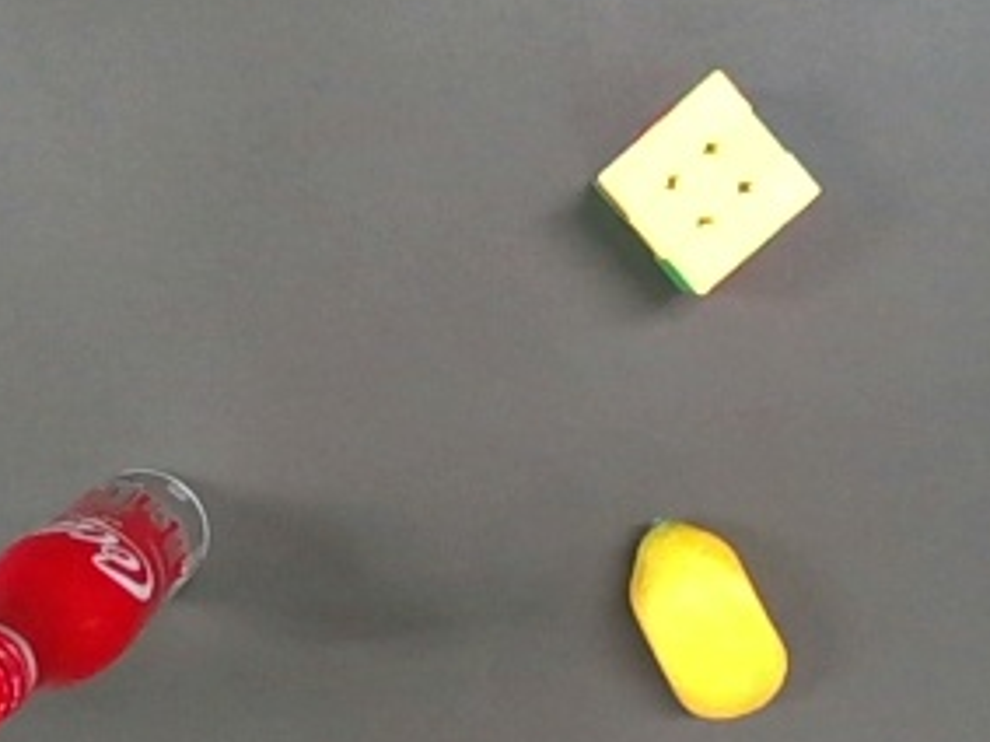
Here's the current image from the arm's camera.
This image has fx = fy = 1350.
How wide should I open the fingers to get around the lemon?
The true width of the lemon is 4.7 cm.
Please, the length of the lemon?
The span of the lemon along its longest direction is 8.2 cm.
